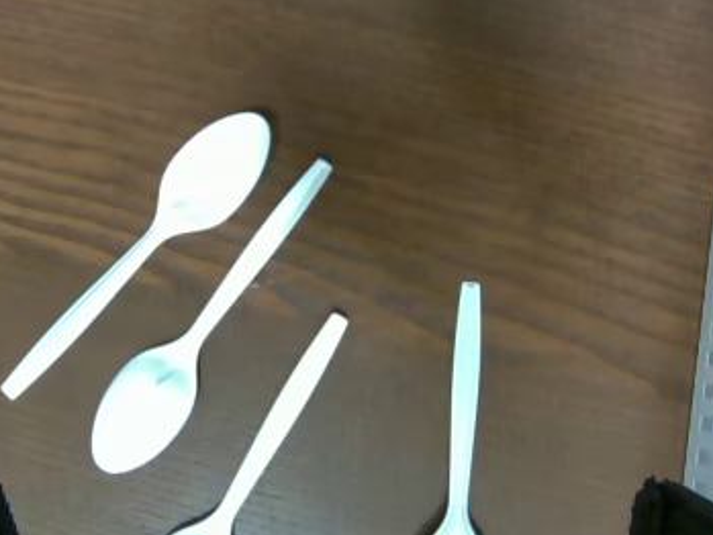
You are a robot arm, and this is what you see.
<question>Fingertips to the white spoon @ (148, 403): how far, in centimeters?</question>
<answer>21.2 cm.</answer>
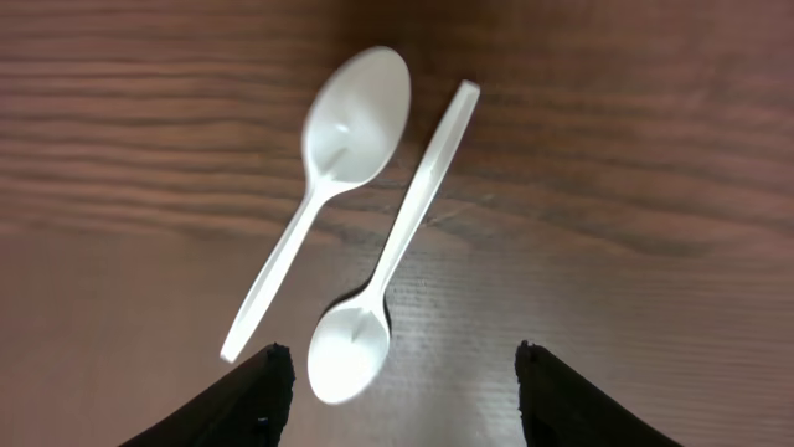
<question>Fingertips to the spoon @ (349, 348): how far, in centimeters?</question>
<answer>11.0 cm.</answer>
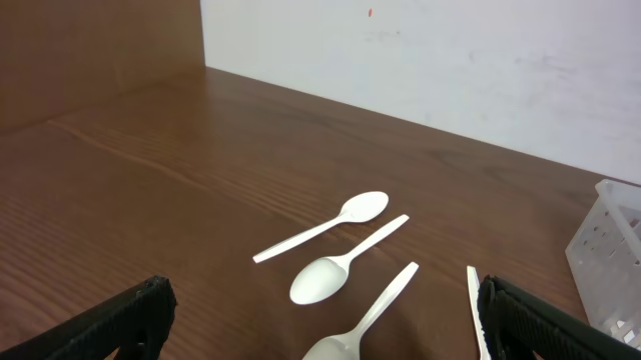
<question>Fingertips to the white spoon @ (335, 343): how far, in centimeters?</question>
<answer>17.4 cm.</answer>
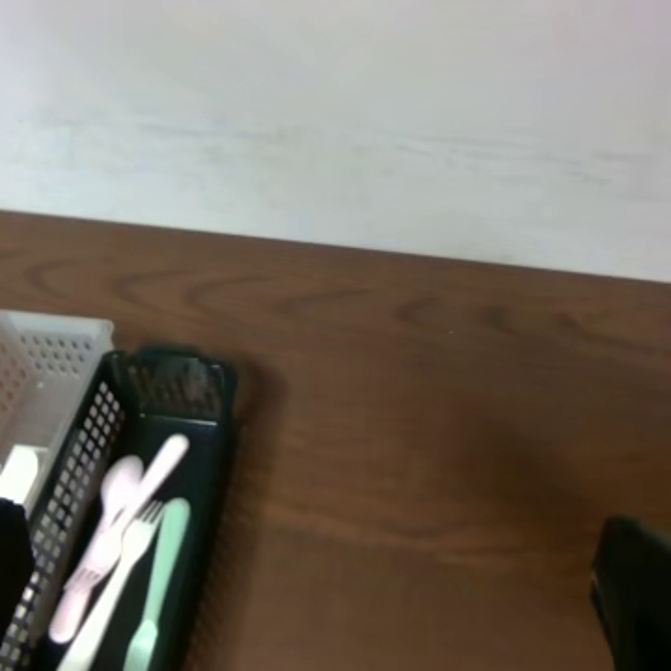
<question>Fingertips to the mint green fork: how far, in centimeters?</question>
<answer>44.7 cm.</answer>
